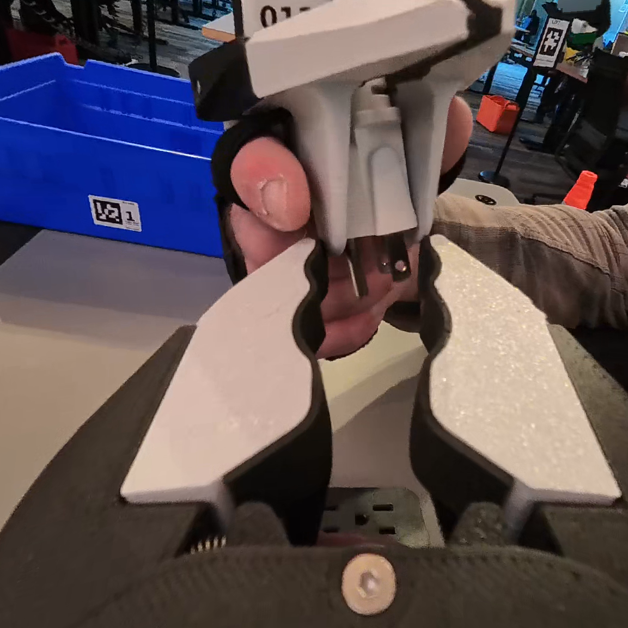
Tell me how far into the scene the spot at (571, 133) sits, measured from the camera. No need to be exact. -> 96 inches
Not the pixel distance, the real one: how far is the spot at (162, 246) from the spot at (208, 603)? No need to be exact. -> 16 inches
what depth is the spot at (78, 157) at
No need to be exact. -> 14 inches
